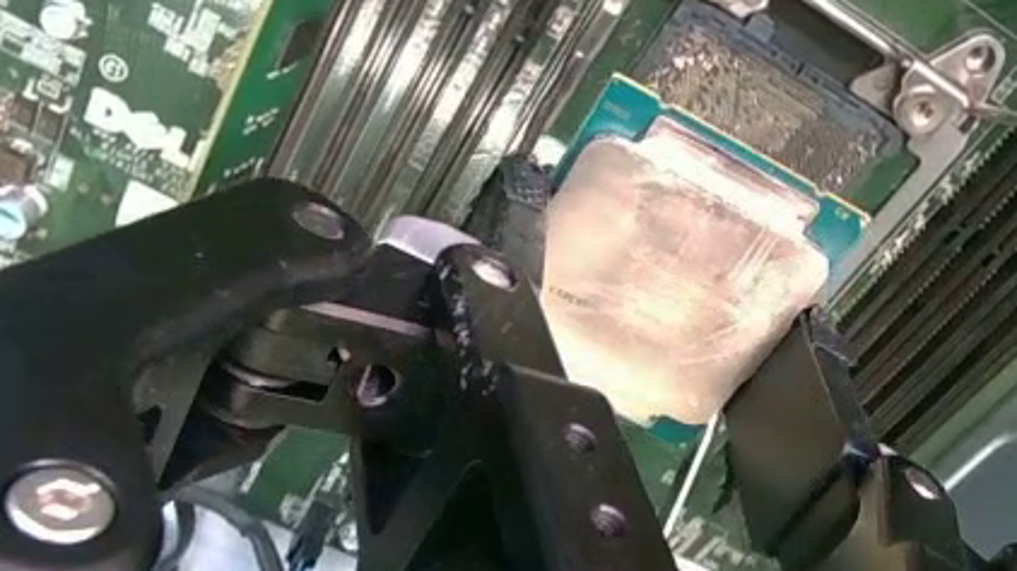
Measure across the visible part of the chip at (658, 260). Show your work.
Actual size ~ 4.1 cm
Edge pixels: (552, 193), (778, 336)
Size in pixels = sqrt((778 - 552)**2 + (336 - 193)**2) = 267 px
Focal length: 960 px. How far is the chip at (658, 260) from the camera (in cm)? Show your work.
Distance = focal length * actual size / size in pixels = 960 * 4.1 / 267 = 14.7 cm
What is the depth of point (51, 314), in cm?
7.4
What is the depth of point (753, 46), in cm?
17.4
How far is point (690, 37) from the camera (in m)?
0.173
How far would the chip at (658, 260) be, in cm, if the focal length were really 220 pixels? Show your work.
Distance = focal length * actual size / size in pixels = 220 * 4.1 / 267 = 3.4 cm
